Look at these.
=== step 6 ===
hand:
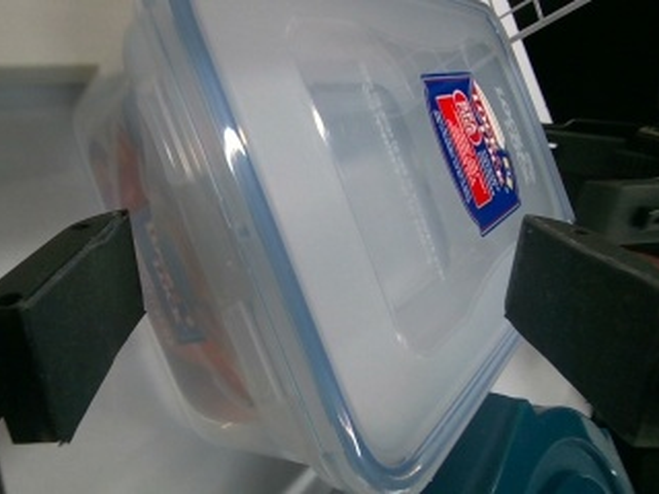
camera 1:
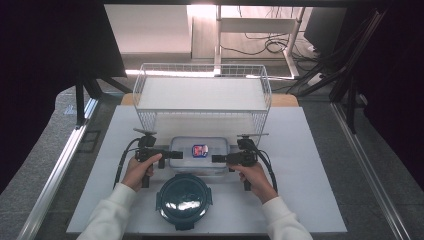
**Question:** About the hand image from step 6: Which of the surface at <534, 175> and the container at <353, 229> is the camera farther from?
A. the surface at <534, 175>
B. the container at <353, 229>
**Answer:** A

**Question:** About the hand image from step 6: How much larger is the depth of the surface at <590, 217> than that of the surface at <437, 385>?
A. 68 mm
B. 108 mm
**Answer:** A

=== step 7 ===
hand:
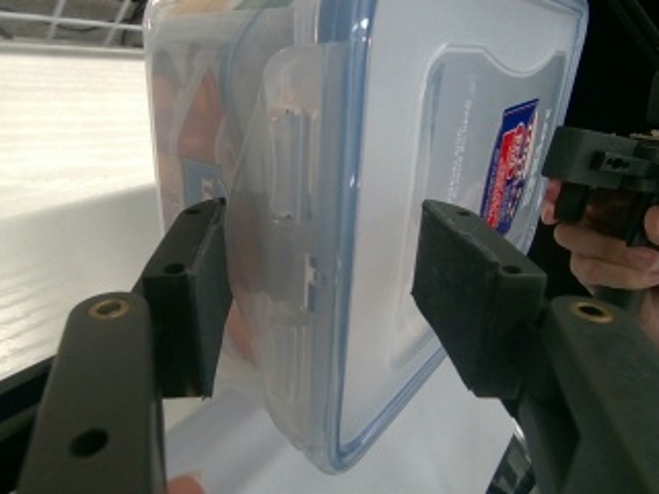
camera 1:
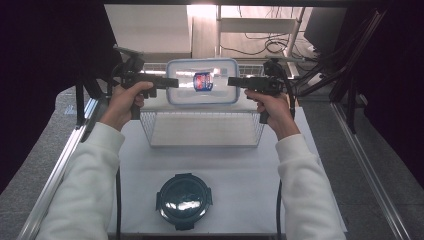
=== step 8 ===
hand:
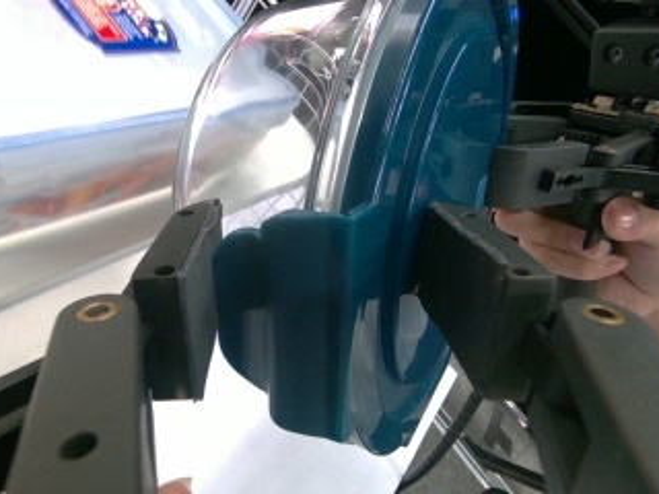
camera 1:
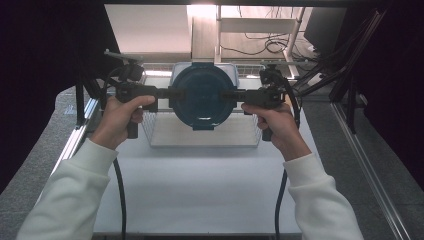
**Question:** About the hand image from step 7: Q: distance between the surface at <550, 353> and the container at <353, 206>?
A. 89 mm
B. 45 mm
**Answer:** B

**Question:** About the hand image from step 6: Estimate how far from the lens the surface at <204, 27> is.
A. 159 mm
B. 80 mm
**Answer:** B

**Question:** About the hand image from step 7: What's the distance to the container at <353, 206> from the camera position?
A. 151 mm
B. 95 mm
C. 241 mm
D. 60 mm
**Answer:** B

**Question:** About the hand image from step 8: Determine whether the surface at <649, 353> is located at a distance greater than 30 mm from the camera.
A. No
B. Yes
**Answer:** B

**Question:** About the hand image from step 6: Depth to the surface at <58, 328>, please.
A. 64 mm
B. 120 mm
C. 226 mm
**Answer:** A

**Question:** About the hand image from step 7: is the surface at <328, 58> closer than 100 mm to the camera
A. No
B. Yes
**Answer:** B

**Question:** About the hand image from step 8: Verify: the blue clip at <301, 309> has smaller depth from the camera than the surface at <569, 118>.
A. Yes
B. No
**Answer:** A

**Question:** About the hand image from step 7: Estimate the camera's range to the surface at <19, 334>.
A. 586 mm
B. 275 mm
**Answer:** B

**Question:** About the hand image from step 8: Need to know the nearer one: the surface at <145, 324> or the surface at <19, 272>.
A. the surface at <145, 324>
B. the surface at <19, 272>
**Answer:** A

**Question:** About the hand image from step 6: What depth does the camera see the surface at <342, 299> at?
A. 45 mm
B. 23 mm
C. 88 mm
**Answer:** C

